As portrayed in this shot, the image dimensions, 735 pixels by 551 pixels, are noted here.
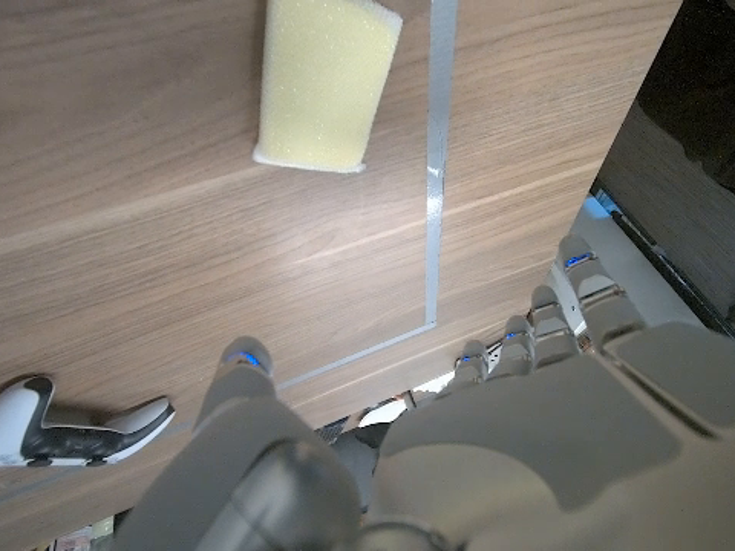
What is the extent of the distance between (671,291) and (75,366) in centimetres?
210.8

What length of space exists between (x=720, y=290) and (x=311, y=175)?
6.156 ft

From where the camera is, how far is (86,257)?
0.289 meters

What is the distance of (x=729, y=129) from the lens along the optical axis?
0.576 meters

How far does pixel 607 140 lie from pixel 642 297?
1620 millimetres

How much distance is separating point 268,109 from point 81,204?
0.140 m

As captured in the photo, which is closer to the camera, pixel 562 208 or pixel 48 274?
pixel 48 274

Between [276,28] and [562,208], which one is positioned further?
[562,208]

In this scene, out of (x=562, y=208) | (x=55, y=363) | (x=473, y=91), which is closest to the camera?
(x=473, y=91)

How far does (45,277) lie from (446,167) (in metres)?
0.330

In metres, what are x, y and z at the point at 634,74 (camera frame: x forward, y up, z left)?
(0.297, 0.175, -0.253)

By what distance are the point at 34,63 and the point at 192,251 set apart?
13.9 centimetres

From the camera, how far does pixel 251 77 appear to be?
0.226 m

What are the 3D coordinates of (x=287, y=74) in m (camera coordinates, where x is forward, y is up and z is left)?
(0.217, 0.110, 0.046)

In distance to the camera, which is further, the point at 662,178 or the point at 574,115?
the point at 662,178

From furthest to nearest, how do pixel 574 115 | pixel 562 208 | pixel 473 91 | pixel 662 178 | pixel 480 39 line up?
pixel 662 178 > pixel 562 208 > pixel 574 115 > pixel 473 91 > pixel 480 39

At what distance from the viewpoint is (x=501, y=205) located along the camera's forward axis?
15.00 inches

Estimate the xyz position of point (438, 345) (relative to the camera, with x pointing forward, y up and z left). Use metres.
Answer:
(0.632, -0.123, -0.139)

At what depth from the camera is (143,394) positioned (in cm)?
45.0

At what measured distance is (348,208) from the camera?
0.322 meters

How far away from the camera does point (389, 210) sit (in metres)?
0.338

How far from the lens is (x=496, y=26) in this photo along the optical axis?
0.236 metres

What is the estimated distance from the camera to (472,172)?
331 mm
